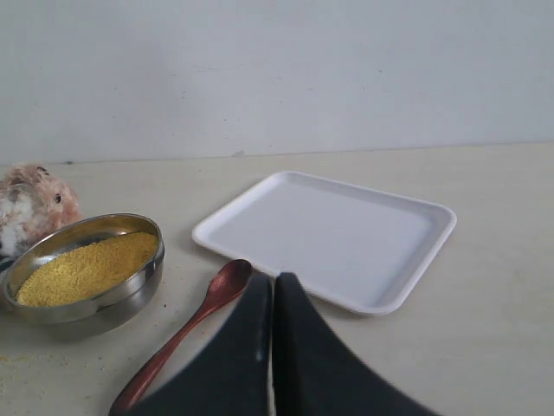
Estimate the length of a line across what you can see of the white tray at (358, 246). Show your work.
Actual size ~ 26.1 cm
Opposite edges: (210, 215), (427, 265)
Size in pixels = sqrt((427 - 210)**2 + (265 - 215)**2) = 223 px
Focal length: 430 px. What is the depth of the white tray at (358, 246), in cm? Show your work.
Distance from the camera = focal length * actual size / size in pixels = 430 * 26.1 / 223 = 50.3 cm
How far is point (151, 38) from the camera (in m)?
0.64
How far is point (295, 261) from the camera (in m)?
0.45
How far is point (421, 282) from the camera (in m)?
0.40
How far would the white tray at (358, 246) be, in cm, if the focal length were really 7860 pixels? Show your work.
Distance from the camera = focal length * actual size / size in pixels = 7860 * 26.1 / 223 = 919.9 cm
